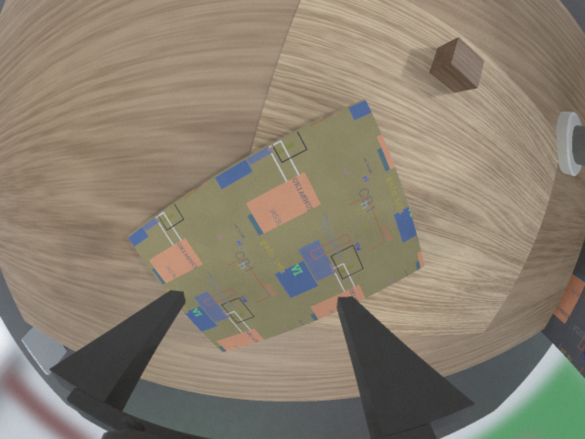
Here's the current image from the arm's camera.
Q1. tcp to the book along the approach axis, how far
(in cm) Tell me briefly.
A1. Roughly 5.0 centimetres ahead of the tips.

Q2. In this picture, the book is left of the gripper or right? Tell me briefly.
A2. Right, as far as I can tell.

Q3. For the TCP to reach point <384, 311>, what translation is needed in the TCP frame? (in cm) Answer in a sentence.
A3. Move the gripper 10.3 centimetres to the right, 7.5 centimetres down and 8.3 centimetres forward.

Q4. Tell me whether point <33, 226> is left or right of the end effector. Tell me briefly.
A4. Left.

